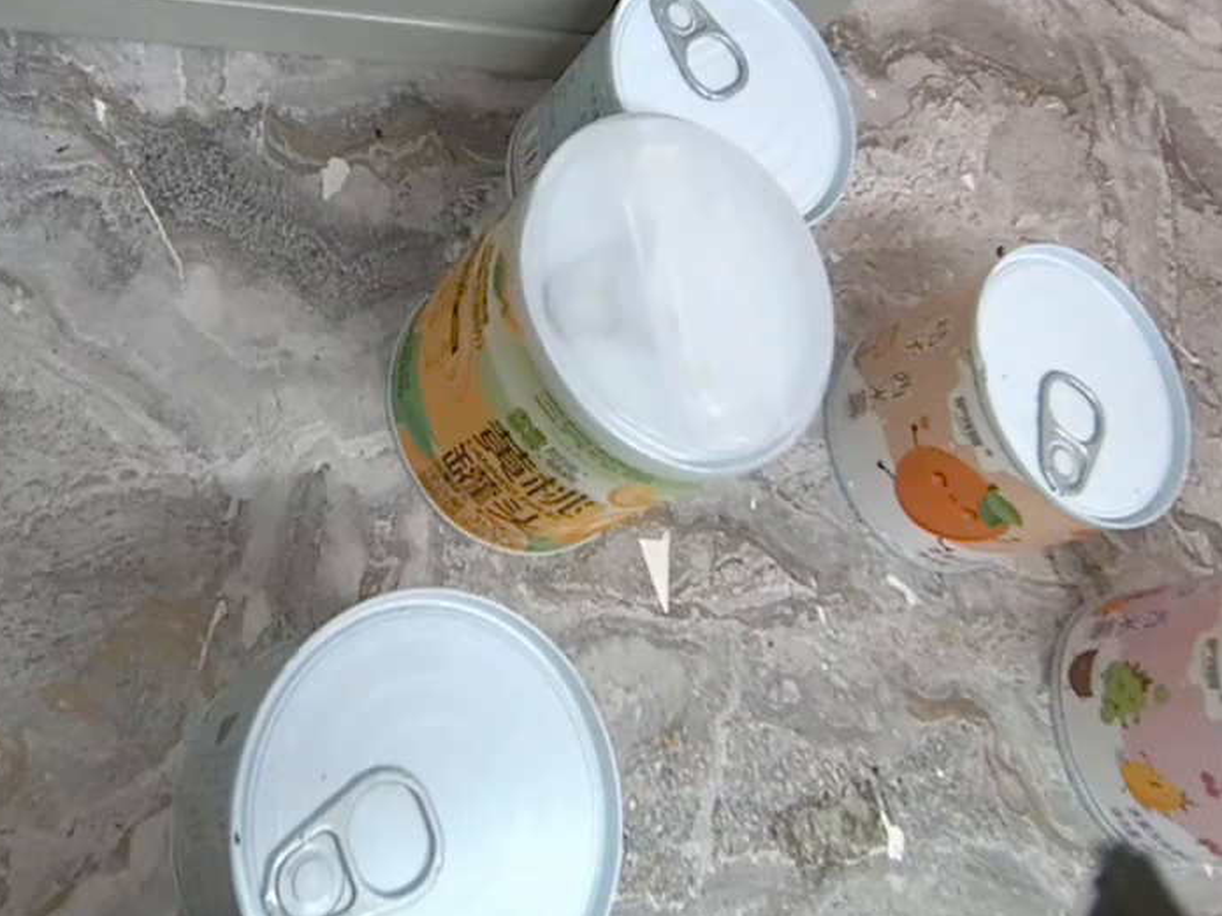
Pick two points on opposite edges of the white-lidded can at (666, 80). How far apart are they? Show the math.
Physical size ≈ 8.1 cm
Edge pixels: (565, 70), (850, 100)
Size in pixels = sqrt((850 - 565)^2 + (100 - 70)^2) = 287 px
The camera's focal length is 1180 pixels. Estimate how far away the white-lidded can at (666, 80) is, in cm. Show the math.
Depth = focal length * physical size / size in pixels = 1180 * 8.1 / 287 = 33.3 cm
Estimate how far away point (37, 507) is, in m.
0.264
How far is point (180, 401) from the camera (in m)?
0.285
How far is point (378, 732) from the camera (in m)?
0.215
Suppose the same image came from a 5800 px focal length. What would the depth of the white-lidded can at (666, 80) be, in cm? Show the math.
Depth = focal length * physical size / size in pixels = 5800 * 8.1 / 287 = 163.7 cm
